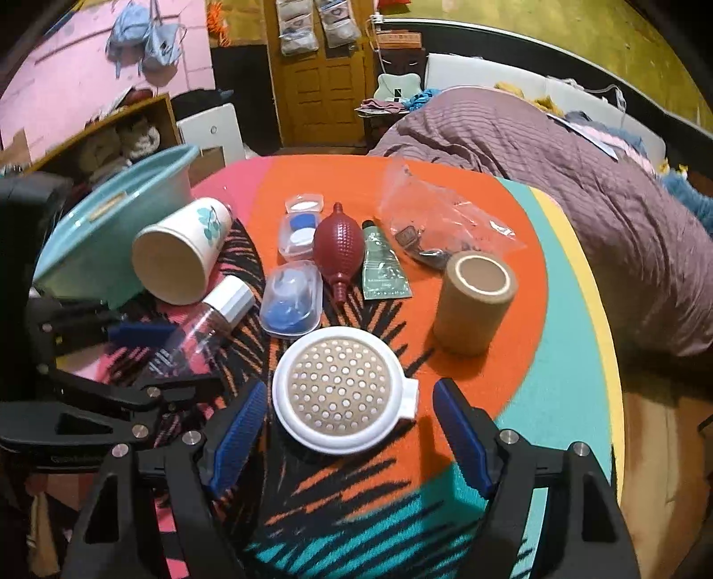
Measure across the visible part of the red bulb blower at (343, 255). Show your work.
Real span ~ 4.1 cm
Edges: (312, 240), (362, 265)
Apparent span = sqrt((362 - 312)**2 + (265 - 240)**2) = 56 px
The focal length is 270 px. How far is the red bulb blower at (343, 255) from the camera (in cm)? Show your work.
Distance from the camera = focal length * real span / apparent span = 270 * 4.1 / 56 = 19.8 cm
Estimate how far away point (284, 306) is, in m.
0.174
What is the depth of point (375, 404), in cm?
11.6
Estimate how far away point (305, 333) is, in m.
0.170
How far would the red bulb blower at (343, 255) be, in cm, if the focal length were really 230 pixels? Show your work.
Distance from the camera = focal length * real span / apparent span = 230 * 4.1 / 56 = 16.8 cm
